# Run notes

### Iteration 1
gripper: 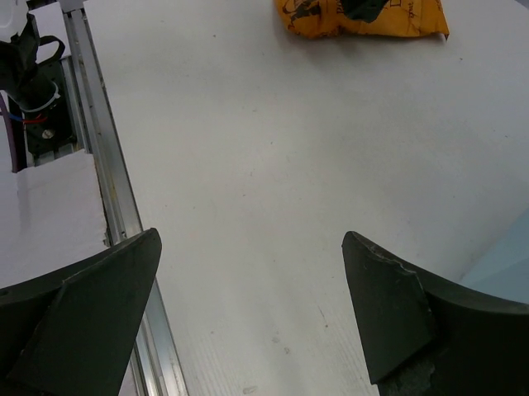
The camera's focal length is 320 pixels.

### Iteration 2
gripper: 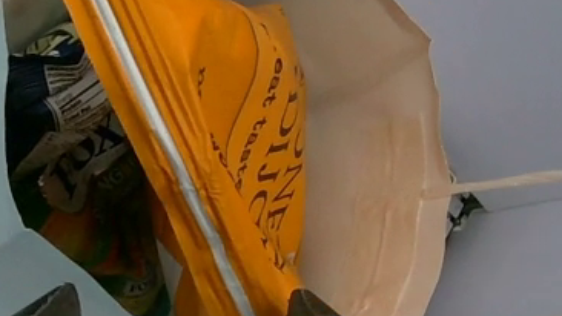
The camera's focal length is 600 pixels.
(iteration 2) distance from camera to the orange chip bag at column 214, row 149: 5.4 inches
